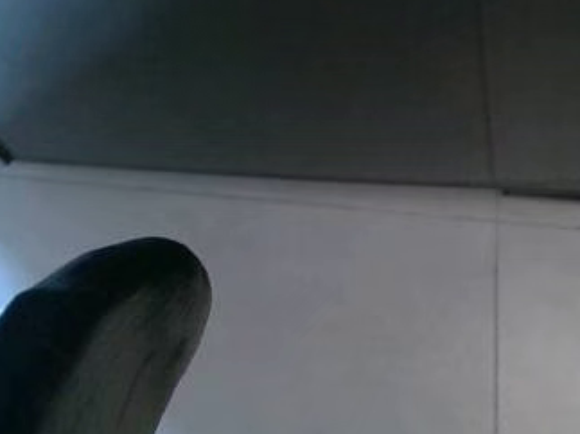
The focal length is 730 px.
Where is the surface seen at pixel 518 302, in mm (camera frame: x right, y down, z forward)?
(241, 91, 747)

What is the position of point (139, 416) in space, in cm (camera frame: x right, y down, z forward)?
(-1.7, 2.3, 8.7)

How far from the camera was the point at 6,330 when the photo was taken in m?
0.07

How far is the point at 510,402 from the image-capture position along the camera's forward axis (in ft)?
2.39

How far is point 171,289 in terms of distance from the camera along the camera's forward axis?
95mm

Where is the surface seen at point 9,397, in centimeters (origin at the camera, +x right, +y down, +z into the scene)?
(-2.3, 1.5, 6.6)

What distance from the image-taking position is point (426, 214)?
76.7cm

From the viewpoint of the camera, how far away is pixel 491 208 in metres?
0.77

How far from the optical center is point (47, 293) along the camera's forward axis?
0.08 meters

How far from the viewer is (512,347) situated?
29.07 inches

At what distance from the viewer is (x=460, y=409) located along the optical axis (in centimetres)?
72.5

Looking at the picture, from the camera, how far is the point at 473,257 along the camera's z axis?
757 mm
